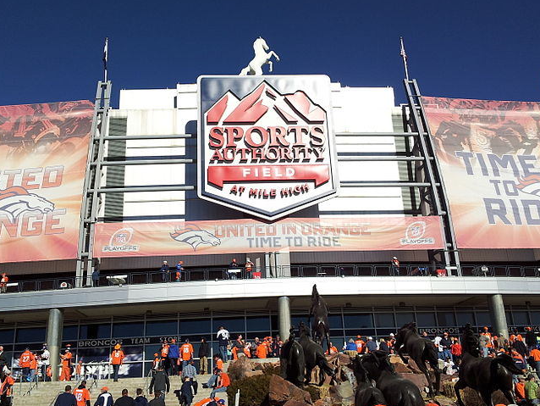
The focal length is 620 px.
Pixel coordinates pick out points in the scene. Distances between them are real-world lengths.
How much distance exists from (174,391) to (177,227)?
1550cm

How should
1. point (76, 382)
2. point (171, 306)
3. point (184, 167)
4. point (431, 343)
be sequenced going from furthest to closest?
point (184, 167) → point (171, 306) → point (76, 382) → point (431, 343)

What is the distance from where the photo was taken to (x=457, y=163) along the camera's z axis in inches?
1656

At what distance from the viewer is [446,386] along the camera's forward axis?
2010cm

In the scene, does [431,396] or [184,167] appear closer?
[431,396]

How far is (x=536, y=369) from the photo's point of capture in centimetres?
2354

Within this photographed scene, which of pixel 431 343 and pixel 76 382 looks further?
pixel 76 382

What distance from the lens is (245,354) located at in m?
26.2

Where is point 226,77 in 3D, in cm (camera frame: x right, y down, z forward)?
(-304, -872, 4290)

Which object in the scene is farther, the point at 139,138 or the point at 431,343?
the point at 139,138

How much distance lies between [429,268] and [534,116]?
49.7 ft

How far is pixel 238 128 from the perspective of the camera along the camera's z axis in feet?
135

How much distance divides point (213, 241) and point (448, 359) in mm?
15187

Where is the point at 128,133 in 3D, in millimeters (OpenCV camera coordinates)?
(-10211, -4999, 44236)

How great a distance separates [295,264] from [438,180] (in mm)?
11063

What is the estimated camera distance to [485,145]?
1689 inches

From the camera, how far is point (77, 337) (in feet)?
124

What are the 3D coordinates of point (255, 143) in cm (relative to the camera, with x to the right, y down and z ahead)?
(-98, -391, 4082)

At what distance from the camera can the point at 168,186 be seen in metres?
40.7

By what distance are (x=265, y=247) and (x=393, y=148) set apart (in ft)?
45.1

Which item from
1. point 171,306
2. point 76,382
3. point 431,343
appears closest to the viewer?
point 431,343

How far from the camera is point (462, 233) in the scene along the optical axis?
3920 centimetres

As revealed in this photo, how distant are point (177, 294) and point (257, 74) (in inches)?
726
